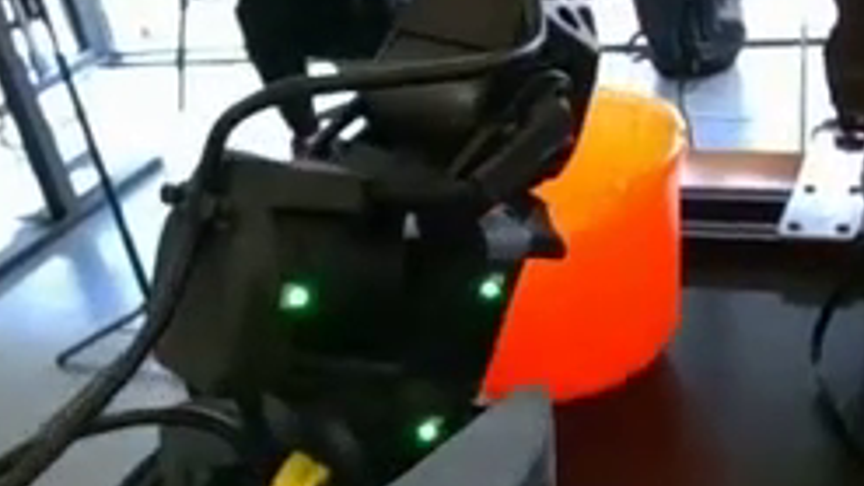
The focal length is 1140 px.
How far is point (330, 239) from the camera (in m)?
0.362
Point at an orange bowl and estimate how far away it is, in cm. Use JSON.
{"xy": [589, 326], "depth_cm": 59.0}
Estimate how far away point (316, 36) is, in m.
2.702
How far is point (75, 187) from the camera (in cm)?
312.7
